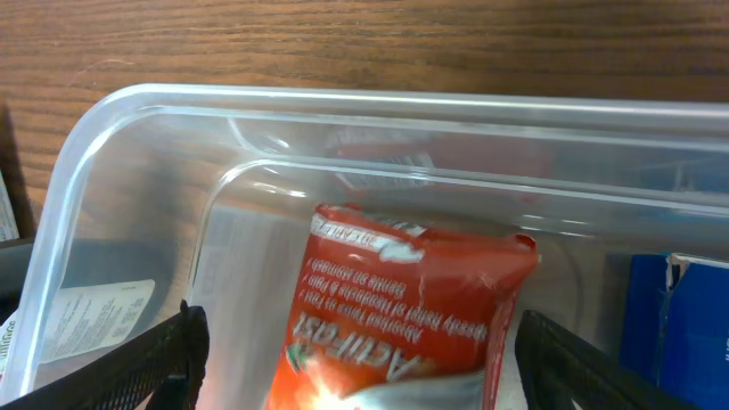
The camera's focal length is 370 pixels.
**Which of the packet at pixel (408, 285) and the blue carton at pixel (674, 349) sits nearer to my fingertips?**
The packet

